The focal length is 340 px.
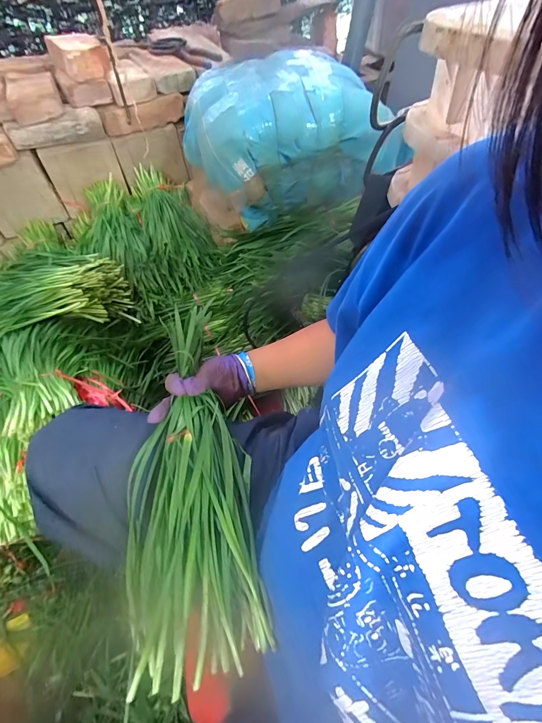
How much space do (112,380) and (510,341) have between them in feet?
2.25

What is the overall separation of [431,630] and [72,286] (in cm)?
79.3

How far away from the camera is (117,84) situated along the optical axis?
88.1cm

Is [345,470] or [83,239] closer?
[345,470]

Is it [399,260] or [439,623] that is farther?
[399,260]

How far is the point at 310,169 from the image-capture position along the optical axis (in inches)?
32.00

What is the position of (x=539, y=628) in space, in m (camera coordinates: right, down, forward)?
(0.111, 0.110, 0.139)

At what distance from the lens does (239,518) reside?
0.35 m

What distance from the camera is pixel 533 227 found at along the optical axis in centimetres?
16.6

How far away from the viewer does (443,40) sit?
0.32 m

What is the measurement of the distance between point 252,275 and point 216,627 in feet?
2.14

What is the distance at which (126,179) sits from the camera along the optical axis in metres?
1.08

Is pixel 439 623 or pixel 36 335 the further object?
pixel 36 335

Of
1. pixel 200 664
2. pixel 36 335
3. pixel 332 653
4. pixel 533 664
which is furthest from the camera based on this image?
pixel 36 335

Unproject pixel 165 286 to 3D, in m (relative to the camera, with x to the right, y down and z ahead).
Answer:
(-0.275, -0.196, 0.884)

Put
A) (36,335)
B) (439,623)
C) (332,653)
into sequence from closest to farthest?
(439,623) < (332,653) < (36,335)

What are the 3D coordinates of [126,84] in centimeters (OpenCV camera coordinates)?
(-37.9, -72.6, 88.8)

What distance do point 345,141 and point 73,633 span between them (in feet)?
3.86

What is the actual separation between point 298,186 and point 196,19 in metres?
0.87

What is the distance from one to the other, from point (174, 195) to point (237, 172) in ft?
1.24

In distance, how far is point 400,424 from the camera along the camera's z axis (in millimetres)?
209

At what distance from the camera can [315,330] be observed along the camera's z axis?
1.562ft

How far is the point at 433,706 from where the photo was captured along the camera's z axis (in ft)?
0.56
